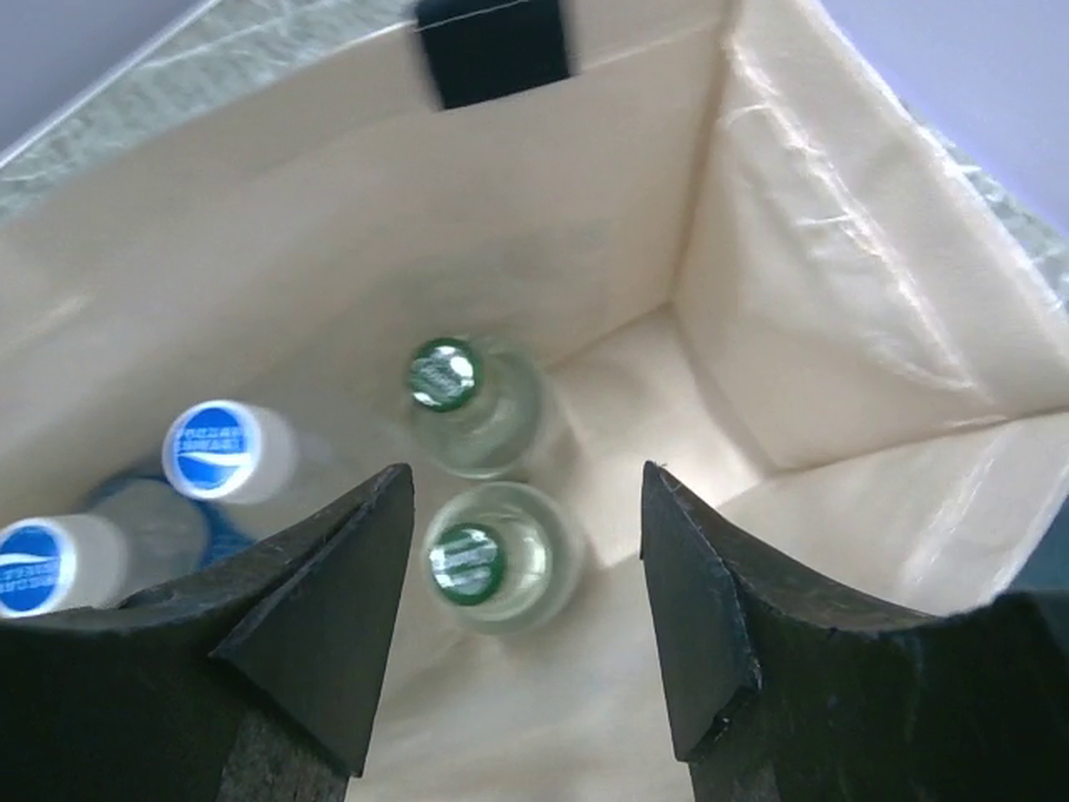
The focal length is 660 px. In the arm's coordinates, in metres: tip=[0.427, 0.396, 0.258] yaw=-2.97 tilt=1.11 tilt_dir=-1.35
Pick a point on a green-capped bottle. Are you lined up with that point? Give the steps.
Green-capped bottle: pixel (503, 550)
Going straight down, the gripper lands at: (568, 511)
Offset right in the picture ≈ -0.017 m
Offset up in the picture ≈ -0.015 m
Picture right, in the arm's axes = (cos(yaw), sin(yaw)) = (cos(-2.97), sin(-2.97)) = (-0.985, -0.171)
Picture up, in the arm's axes = (-sin(yaw), cos(yaw)) = (0.171, -0.985)
Move = offset right × picture right + offset up × picture up = -0.017 × (-0.985, -0.171) + (-0.015) × (0.171, -0.985) = (0.014, 0.018) m
New position = tip + move = (0.427, 0.396) + (0.014, 0.018) = (0.441, 0.414) m
Length of the move = √(0.014² + 0.018²) = 0.023 m
Lined up (within 0.02 m)? 0.023 ≥ 0.02, so no
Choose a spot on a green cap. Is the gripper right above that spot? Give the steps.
Green cap: pixel (465, 555)
Going straight down, the gripper lands at: (568, 511)
Offset right in the picture ≈ -0.029 m
Offset up in the picture ≈ -0.017 m
Picture right, in the arm's axes = (cos(yaw), sin(yaw)) = (cos(-2.97), sin(-2.97)) = (-0.985, -0.171)
Picture up, in the arm's axes = (-sin(yaw), cos(yaw)) = (0.171, -0.985)
Move = offset right × picture right + offset up × picture up = -0.029 × (-0.985, -0.171) + (-0.017) × (0.171, -0.985) = (0.026, 0.022) m
New position = tip + move = (0.427, 0.396) + (0.026, 0.022) = (0.453, 0.418) m
Length of the move = √(0.026² + 0.022²) = 0.034 m
Lined up (within 0.02 m)? 0.034 ≥ 0.02, so no
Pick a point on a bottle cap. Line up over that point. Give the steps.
Bottle cap: pixel (446, 366)
Going straight down, the gripper lands at: (568, 511)
Offset right in the picture ≈ -0.038 m
Offset up in the picture ≈ 0.047 m
Picture right, in the arm's axes = (cos(yaw), sin(yaw)) = (cos(-2.97), sin(-2.97)) = (-0.985, -0.171)
Picture up, in the arm's axes = (-sin(yaw), cos(yaw)) = (0.171, -0.985)
Move = offset right × picture right + offset up × picture up = -0.038 × (-0.985, -0.171) + 0.047 × (0.171, -0.985) = (0.045, -0.040) m
New position = tip + move = (0.427, 0.396) + (0.045, -0.040) = (0.472, 0.356) m
Length of the move = √(0.045² + (-0.040)²) = 0.060 m
Lined up to begin with (within 0.02 m)? 0.060 ≥ 0.02, so no
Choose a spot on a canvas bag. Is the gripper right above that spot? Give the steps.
Canvas bag: pixel (759, 284)
Going straight down, the gripper lands at: (568, 511)
Offset right in the picture ≈ 0.070 m
Offset up in the picture ≈ 0.070 m
Picture right, in the arm's axes = (cos(yaw), sin(yaw)) = (cos(-2.97), sin(-2.97)) = (-0.985, -0.171)
Picture up, in the arm's axes = (-sin(yaw), cos(yaw)) = (0.171, -0.985)
Move = offset right × picture right + offset up × picture up = 0.070 × (-0.985, -0.171) + 0.070 × (0.171, -0.985) = (-0.057, -0.081) m
New position = tip + move = (0.427, 0.396) + (-0.057, -0.081) = (0.370, 0.315) m
Length of the move = √((-0.057)² + (-0.081)²) = 0.099 m
Lined up (within 0.02 m)? 0.099 ≥ 0.02, so no
